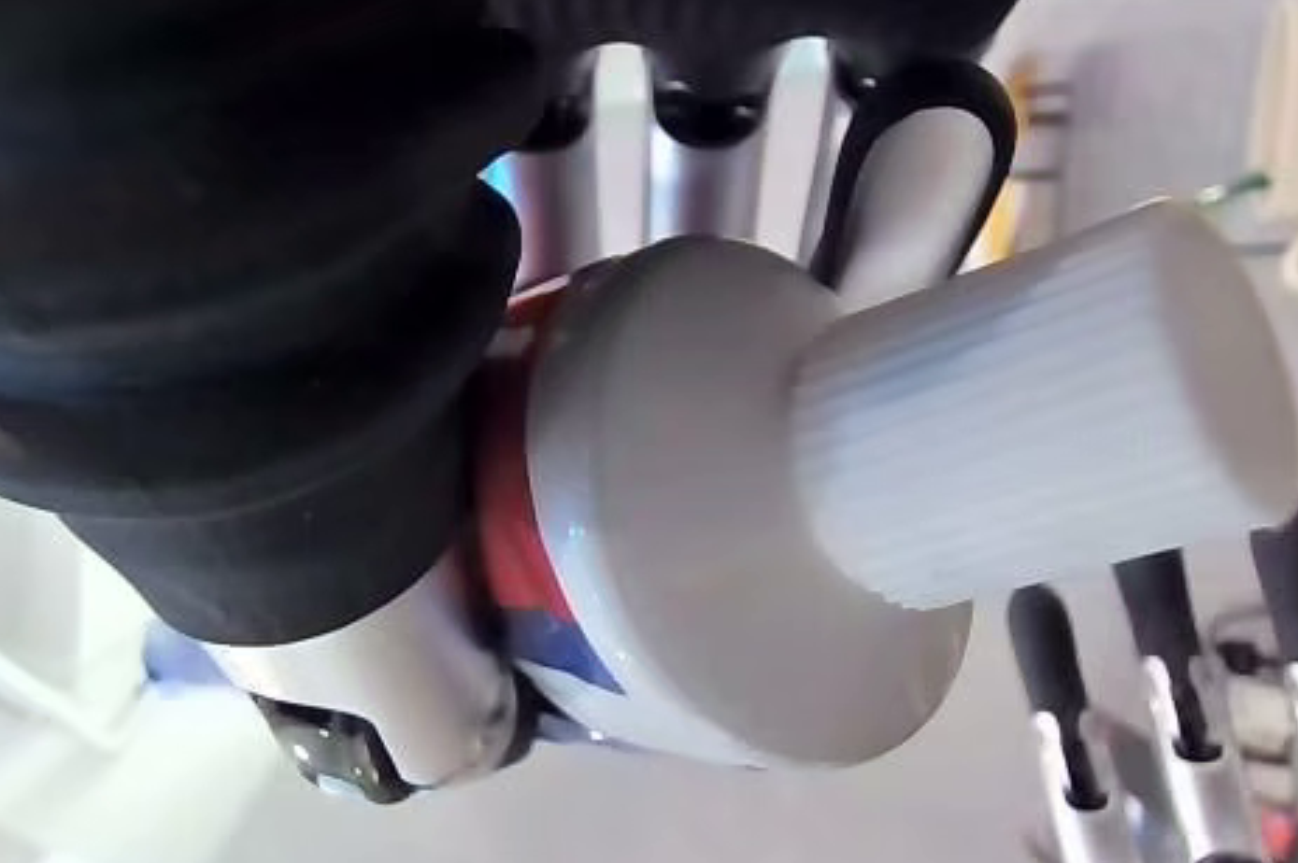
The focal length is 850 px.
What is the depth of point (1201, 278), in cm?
6.6
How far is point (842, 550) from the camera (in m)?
0.079
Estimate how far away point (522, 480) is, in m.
0.078
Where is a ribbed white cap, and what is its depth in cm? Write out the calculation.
Pixel: (1044, 402)
Edge pixels: (808, 515), (1275, 339)
Apparent size = sqrt((1275 - 808)^2 + (515 - 339)^2) = 499 px
Physical size: about 4.1 cm
Depth = focal length * physical size / apparent size = 850 * 4.1 / 499 = 7.0 cm
